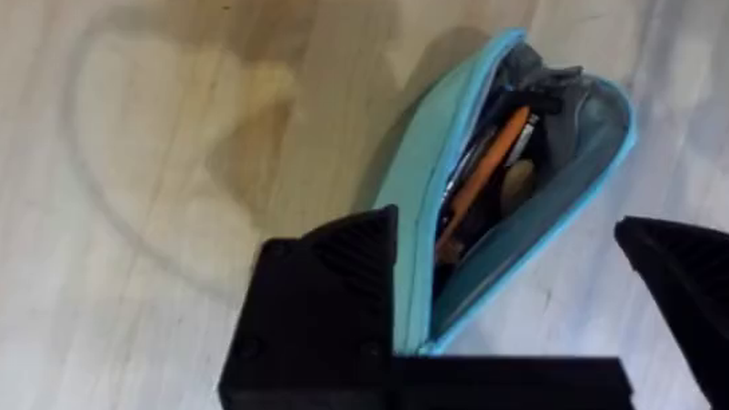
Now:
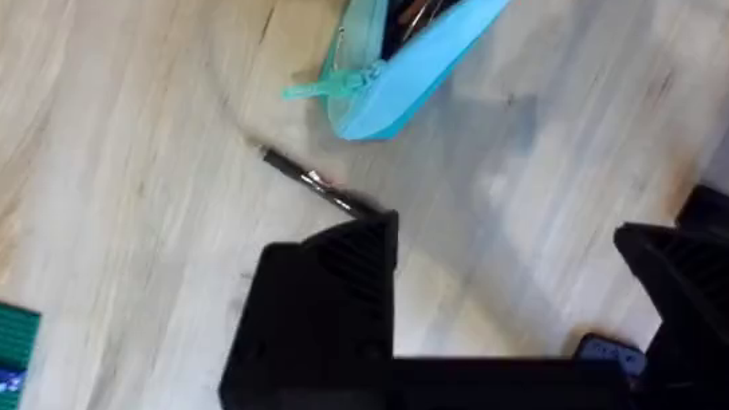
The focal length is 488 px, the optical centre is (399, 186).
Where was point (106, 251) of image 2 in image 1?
out of view
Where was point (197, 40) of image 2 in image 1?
[165, 294]
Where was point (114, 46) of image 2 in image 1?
[51, 319]
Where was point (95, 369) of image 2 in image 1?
out of view
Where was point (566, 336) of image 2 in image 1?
out of view
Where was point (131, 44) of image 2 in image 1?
[75, 313]
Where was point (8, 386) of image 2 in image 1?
out of view
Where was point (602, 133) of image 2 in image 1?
[650, 316]
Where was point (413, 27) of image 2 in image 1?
[441, 253]
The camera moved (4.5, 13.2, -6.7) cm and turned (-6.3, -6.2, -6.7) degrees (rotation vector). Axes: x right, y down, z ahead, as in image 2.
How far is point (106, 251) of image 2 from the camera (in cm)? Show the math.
Same point in image 1: out of view, so can't triangulate
Depth ≈ 42.2 cm
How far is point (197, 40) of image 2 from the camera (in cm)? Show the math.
Same point in image 1: (165, 294)
Lens distortion: small
Corrected for the turn = (165, 294) rotated by (6.3, 6.2, 6.7) degrees = (223, 212)
Parallax in y = 212 − 40 = 172 px
Pixels from centre = 212 − 186 = 26 px
Depth = (focal length × move down − pixels from centre × move ahead) ÷ parallax = (488 × 13.2 − 26 × (-6.7)) ÷ 172 = (6441.6 − (-174.2)) ÷ 172 = 6615.8 ÷ 172 = 38.5 cm
